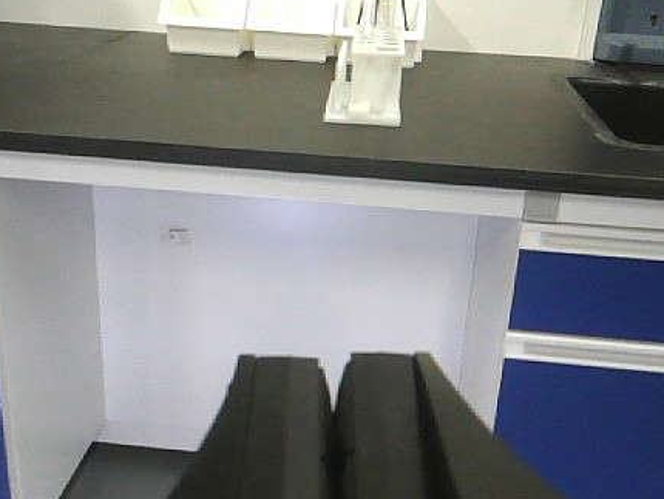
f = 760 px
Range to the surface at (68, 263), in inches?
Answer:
About 48.5 in from the camera.
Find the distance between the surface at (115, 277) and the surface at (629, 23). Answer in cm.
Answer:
Just about 105.5 cm.
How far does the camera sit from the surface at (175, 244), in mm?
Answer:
Roughly 1324 mm from the viewpoint.
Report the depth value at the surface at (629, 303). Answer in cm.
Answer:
Depth: 90.5 cm.
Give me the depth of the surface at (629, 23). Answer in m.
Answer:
The surface at (629, 23) sits about 1.427 m away.
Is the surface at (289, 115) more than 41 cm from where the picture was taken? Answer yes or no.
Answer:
yes
